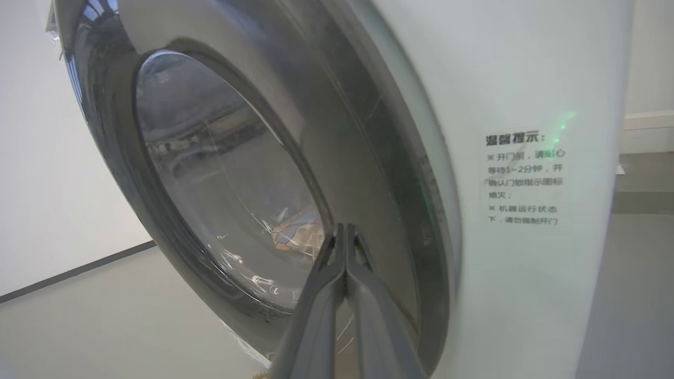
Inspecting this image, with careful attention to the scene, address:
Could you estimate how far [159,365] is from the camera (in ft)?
2.051

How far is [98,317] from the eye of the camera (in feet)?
2.760

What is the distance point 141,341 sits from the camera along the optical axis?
0.724 m

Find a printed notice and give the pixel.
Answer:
[523,178]
